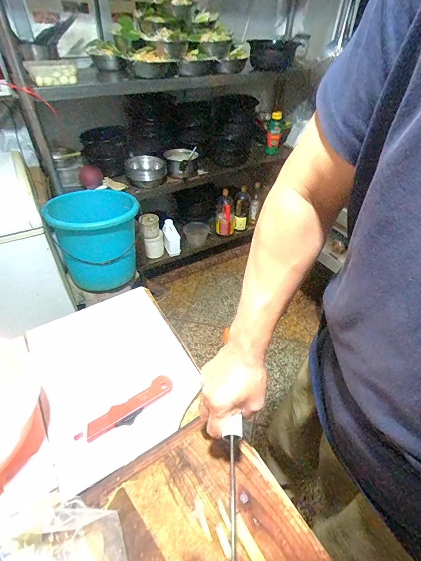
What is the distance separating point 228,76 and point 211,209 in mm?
718

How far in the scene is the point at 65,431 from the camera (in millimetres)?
506

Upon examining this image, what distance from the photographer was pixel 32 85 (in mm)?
1106

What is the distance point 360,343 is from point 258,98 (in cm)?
166.1

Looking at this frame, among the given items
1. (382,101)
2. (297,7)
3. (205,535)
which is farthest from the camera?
(297,7)

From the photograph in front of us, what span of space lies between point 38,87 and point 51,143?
1.458ft

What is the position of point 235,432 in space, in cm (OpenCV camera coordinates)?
(3.2, 19.7, 39.3)

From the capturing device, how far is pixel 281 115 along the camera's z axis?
65.29 inches

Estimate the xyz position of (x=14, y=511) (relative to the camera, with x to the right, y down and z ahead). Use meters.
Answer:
(-0.277, 0.326, 0.426)

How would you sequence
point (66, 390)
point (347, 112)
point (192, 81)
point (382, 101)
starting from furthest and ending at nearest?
point (192, 81) → point (66, 390) → point (347, 112) → point (382, 101)

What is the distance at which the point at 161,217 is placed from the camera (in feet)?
5.624

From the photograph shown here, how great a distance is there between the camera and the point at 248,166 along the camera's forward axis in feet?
6.123

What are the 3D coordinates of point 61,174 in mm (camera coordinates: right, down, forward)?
(-716, -511, 1453)

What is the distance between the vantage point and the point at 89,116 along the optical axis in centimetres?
137.4

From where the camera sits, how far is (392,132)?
22.3 centimetres

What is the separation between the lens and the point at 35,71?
1106 millimetres

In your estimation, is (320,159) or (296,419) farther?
(296,419)

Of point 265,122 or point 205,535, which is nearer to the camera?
point 205,535

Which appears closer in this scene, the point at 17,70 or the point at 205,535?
the point at 205,535

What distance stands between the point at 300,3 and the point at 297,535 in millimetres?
2120

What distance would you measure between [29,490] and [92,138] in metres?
1.560

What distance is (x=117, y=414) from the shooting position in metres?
0.510

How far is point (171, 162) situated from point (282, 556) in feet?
4.832
